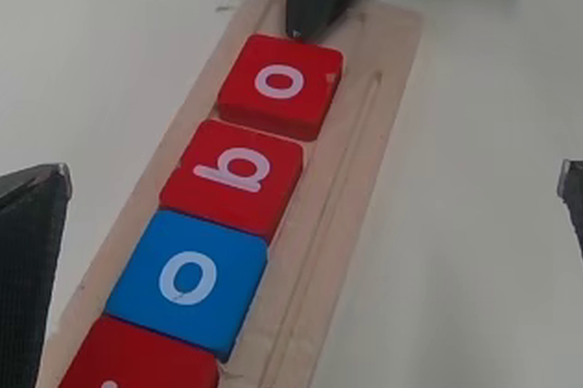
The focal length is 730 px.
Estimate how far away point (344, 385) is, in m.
0.16
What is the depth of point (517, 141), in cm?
20.5
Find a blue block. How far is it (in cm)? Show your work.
Location: (190, 279)
Opposite edges: (132, 255), (250, 303)
Size in pixels = sqrt((250 - 132)^2 + (303 - 255)^2) = 127 px
Physical size ≈ 3.1 cm
Distance from the camera = focal length * physical size / size in pixels = 730 * 3.1 / 127 = 17.8 cm
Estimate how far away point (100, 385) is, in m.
0.16
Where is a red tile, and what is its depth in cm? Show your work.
Location: (235, 178)
Opposite edges: (181, 159), (290, 194)
Size in pixels = sqrt((290 - 181)^2 + (194 - 159)^2) = 114 px
Physical size ≈ 3.1 cm
Distance from the camera = focal length * physical size / size in pixels = 730 * 3.1 / 114 = 19.9 cm
